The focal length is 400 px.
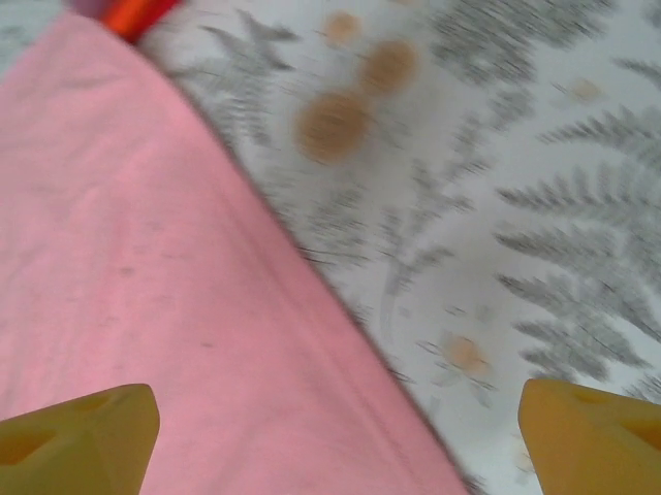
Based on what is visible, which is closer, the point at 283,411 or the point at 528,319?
the point at 528,319

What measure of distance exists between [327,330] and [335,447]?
5.3 centimetres

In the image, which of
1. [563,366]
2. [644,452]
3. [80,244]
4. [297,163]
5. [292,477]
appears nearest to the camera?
[644,452]

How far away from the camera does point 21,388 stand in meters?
0.26

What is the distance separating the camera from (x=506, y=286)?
0.17 metres

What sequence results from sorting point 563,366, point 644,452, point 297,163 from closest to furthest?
point 644,452
point 563,366
point 297,163

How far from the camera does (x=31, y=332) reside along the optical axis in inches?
10.48

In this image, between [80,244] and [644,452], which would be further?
[80,244]

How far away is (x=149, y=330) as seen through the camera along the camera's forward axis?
9.15 inches

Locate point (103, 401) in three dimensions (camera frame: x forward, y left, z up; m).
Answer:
(0.081, 0.047, -0.031)

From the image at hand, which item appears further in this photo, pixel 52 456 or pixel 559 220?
pixel 559 220

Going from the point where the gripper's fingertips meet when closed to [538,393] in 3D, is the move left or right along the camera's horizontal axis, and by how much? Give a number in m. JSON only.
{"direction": "right", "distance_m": 0.043}

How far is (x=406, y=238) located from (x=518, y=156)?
6.1cm

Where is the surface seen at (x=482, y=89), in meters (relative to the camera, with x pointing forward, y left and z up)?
(0.187, -0.070, 0.074)

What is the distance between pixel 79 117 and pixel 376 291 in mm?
250

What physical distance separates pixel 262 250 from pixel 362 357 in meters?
0.08

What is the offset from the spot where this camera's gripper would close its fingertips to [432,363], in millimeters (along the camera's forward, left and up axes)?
(83, -42, -15)

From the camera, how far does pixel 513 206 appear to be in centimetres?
17.5

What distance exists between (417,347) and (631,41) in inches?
6.25

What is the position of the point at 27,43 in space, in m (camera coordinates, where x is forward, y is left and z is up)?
(0.320, 0.246, 0.163)

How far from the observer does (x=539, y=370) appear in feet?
0.53

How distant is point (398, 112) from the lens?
0.658 feet

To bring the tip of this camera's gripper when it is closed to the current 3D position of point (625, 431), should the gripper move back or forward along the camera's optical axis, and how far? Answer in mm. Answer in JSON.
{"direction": "back", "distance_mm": 27}

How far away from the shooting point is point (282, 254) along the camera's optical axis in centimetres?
21.0

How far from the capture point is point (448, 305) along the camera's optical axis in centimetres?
17.8

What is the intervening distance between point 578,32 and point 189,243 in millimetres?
220

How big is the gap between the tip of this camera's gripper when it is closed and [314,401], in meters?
0.11
